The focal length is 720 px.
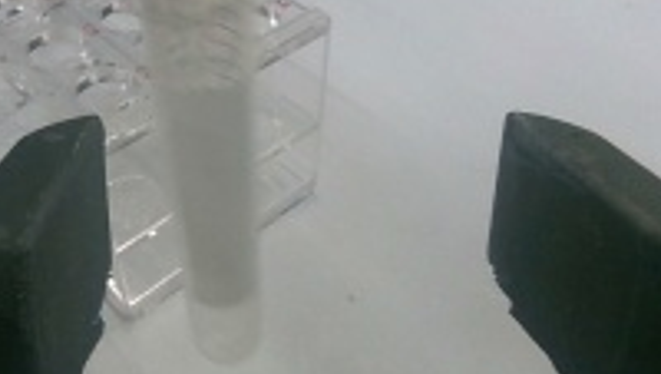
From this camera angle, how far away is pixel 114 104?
0.566 feet

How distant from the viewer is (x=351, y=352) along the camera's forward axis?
0.21 metres

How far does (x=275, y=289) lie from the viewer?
8.75 inches

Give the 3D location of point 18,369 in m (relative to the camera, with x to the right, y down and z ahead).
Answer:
(-0.031, 0.018, 0.069)

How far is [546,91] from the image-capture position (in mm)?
298

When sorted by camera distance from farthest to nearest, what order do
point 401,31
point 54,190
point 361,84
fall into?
point 401,31 → point 361,84 → point 54,190

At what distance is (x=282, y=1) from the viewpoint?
0.671 ft

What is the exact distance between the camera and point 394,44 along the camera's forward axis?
31.1 centimetres

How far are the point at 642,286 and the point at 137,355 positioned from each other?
6.21 inches

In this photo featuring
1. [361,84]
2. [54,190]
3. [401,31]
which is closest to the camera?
[54,190]

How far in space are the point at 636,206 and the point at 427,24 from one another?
252 millimetres

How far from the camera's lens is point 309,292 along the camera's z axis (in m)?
0.22

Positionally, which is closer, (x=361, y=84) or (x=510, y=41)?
(x=361, y=84)

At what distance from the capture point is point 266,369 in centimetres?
20.5

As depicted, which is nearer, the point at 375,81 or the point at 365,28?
the point at 375,81

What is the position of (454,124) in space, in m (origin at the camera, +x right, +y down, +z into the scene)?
(0.046, -0.024, 0.281)

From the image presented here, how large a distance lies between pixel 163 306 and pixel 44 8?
95 mm

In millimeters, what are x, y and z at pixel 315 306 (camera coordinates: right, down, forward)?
(-5, 36, 220)

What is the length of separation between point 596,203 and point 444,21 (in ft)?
0.83

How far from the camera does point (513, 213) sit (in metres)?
0.10

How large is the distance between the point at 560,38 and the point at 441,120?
0.08 meters

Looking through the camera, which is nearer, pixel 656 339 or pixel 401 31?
pixel 656 339

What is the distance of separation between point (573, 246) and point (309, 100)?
0.20 metres
